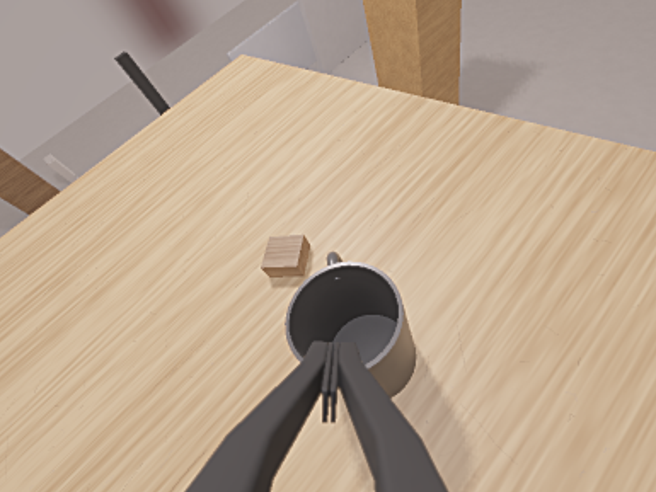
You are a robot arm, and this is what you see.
<question>Tell me which of the block near (x=285, y=256) and the point at (x=547, y=259) sits nearer to the lens. Use a full sentence.</question>
<answer>When the block near (x=285, y=256) and the point at (x=547, y=259) are compared by distance to the camera, the closer is the point at (x=547, y=259).</answer>
<question>Say whether the point at (x=411, y=38) is located less than 90 cm from the camera that shot this. Yes or no?</question>
<answer>No.</answer>
<question>Which sits in front relative to the camera, the point at (x=459, y=448) or the mug near (x=355, y=317)? Use a full sentence.</question>
<answer>Checking the point at (x=459, y=448) against the mug near (x=355, y=317), the one with less depth is the point at (x=459, y=448).</answer>
<question>Is the point at (x=481, y=65) nearer the camera than the point at (x=353, y=298), or is it the reverse? Use a full sentence.</question>
<answer>Measured from the camera, the closer of the point at (x=481, y=65) and the point at (x=353, y=298) is the point at (x=353, y=298).</answer>
<question>How far off is the point at (x=426, y=315) from whoever took this picture? (in cm) Round it. Use a full sentence.</question>
<answer>From the look of it, the point at (x=426, y=315) is 30 cm from the camera.</answer>
<question>If you stretched a string from the mug near (x=355, y=317) straight to the block near (x=285, y=256), how long would it be? (in cm) Round it. Use a full sentence.</question>
<answer>The mug near (x=355, y=317) and the block near (x=285, y=256) sit about 11 cm from each other.</answer>
